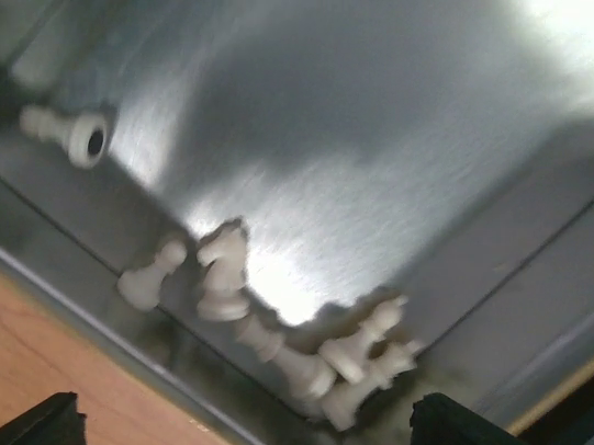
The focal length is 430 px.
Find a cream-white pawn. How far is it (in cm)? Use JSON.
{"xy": [347, 353], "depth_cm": 16.9}
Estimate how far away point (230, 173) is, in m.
0.151
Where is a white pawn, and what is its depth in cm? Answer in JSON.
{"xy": [139, 285], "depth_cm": 15.9}
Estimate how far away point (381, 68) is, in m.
0.144
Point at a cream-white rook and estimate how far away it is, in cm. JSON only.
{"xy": [81, 134], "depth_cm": 13.5}
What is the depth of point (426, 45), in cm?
14.2
